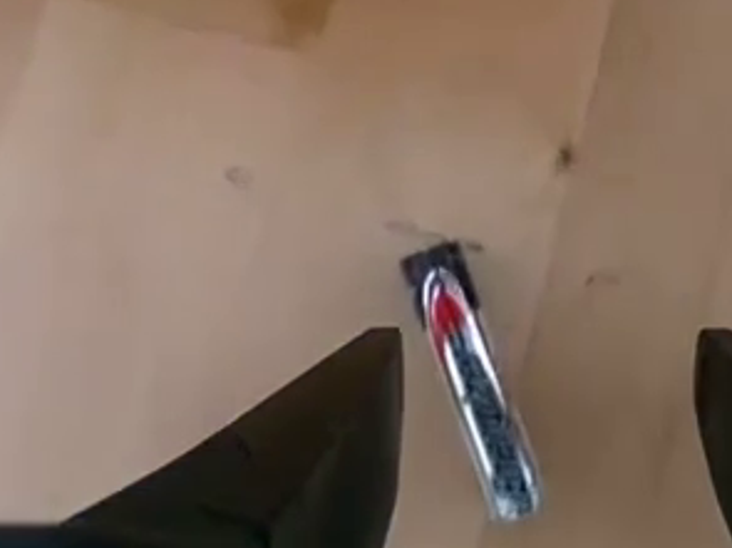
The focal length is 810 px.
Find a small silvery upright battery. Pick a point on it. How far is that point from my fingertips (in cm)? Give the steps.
Where the fingertips would meet: pixel (560, 371), depth ≈ 11.0 cm
Small silvery upright battery: pixel (472, 380), depth ≈ 12.3 cm
Ahead = object depth - fingertip depth = 12.3 - 11.0 = 1.3 cm
Right of the fingertips ≈ -1.2 cm
Down from the fingertips ≈ 0.4 cm
Total distance = √(ahead² + right² + down²) = √(1.3² + (-1.2)² + 0.4²) = 1.8 cm
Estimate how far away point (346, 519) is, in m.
0.080
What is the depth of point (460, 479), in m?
0.126
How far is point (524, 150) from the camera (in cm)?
13.3
